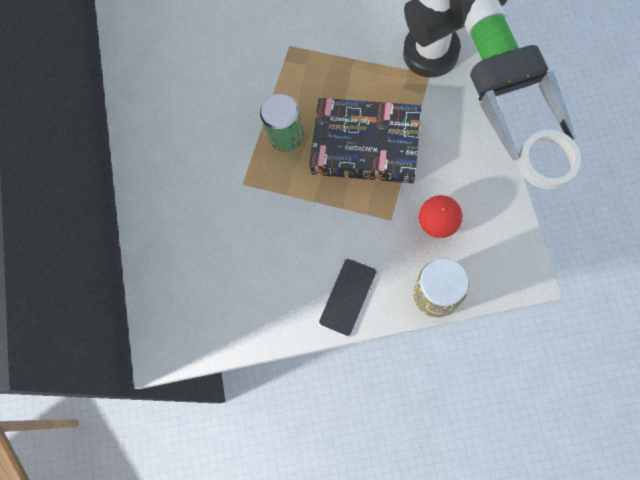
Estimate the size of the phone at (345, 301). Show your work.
Real span ≈ 13.9 cm
Endpoints: (333, 331), (361, 263)
Apparent span = sqrt((361 - 333)^2 + (331 - 263)^2) = 74 px
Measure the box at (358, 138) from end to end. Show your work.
Real span ≈ 20.1 cm
Endpoints: (313, 135), (417, 144)
Apparent span = sqrt((417 - 313)^2 + (144 - 135)^2) = 104 px
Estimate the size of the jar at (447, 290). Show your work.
Real span ≈ 8.1 cm
Endpoints: (418, 276), (463, 298)
Apparent span = sqrt((463 - 418)^2 + (298 - 276)^2) = 50 px
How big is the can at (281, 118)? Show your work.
Real span ≈ 11.8 cm
Endpoints: (273, 95), (292, 150)
Apparent span = sqrt((292 - 273)^2 + (150 - 95)^2) = 58 px
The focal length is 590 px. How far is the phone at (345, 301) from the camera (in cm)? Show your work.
Distance from the camera = focal length * real span / apparent span = 590 * 13.9 / 74 = 110.8 cm
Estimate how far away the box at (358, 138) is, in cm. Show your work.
Distance from the camera = focal length * real span / apparent span = 590 * 20.1 / 104 = 114.0 cm
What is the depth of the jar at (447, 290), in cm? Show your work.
Distance from the camera = focal length * real span / apparent span = 590 * 8.1 / 50 = 95.6 cm
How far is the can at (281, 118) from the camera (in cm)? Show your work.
Distance from the camera = focal length * real span / apparent span = 590 * 11.8 / 58 = 120.0 cm
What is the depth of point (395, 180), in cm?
115.4
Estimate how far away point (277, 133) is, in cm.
111.6
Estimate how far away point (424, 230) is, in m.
1.09
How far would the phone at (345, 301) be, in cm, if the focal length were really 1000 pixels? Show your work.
Distance from the camera = focal length * real span / apparent span = 1000 * 13.9 / 74 = 187.8 cm
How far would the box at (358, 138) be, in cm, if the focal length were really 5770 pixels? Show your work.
Distance from the camera = focal length * real span / apparent span = 5770 * 20.1 / 104 = 1115.2 cm
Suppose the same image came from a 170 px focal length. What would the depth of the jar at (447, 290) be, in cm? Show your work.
Distance from the camera = focal length * real span / apparent span = 170 * 8.1 / 50 = 27.5 cm
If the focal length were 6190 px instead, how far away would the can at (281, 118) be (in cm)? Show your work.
Distance from the camera = focal length * real span / apparent span = 6190 * 11.8 / 58 = 1259.3 cm
